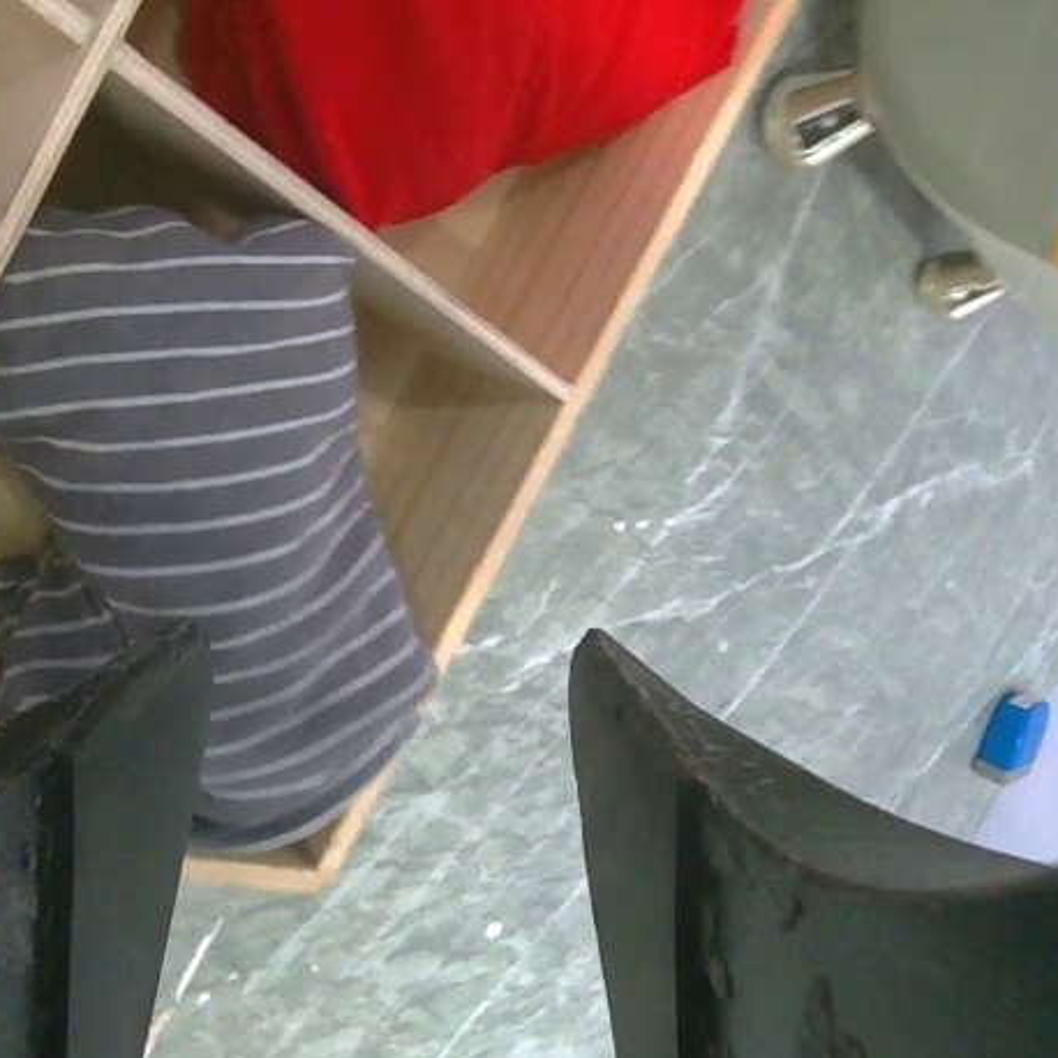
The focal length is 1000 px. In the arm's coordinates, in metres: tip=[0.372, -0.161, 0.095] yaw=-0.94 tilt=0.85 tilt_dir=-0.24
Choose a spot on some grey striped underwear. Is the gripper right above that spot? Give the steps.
Grey striped underwear: pixel (155, 377)
Where the gripper would land: (311, 595)
Gap right in the picture ≈ -0.019 m
Gap up in the picture ≈ 0.038 m
Picture right, in the arm's axes = (cos(yaw), sin(yaw)) = (cos(-0.94), sin(-0.94)) = (0.590, -0.808)
Picture up, in the arm's axes = (-sin(yaw), cos(yaw)) = (0.808, 0.590)
Move = gap right · picture right + gap up · picture up = -0.019 · (0.590, -0.808) + 0.038 · (0.808, 0.590) = (0.019, 0.038) m
Goal = tip + move = (0.372, -0.161) + (0.019, 0.038) = (0.391, -0.123) m
Length of the move = √(0.019² + 0.038²) = 0.042 m
Lined up (within 0.02 m)? 0.042 ≥ 0.02, so no
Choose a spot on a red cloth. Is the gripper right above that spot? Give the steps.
Red cloth: pixel (414, 77)
Where the gripper would land: (311, 595)
Gap right in the picture ≈ 0.027 m
Gap up in the picture ≈ 0.079 m
Picture right, in the arm's axes = (cos(yaw), sin(yaw)) = (cos(-0.94), sin(-0.94)) = (0.590, -0.808)
Picture up, in the arm's axes = (-sin(yaw), cos(yaw)) = (0.808, 0.590)
Move = gap right · picture right + gap up · picture up = 0.027 · (0.590, -0.808) + 0.079 · (0.808, 0.590) = (0.080, 0.025) m
Goal = tip + move = (0.372, -0.161) + (0.080, 0.025) = (0.452, -0.136) m
Length of the move = √(0.080² + 0.025²) = 0.084 m
Lined up (within 0.02 m)? 0.084 ≥ 0.02, so no
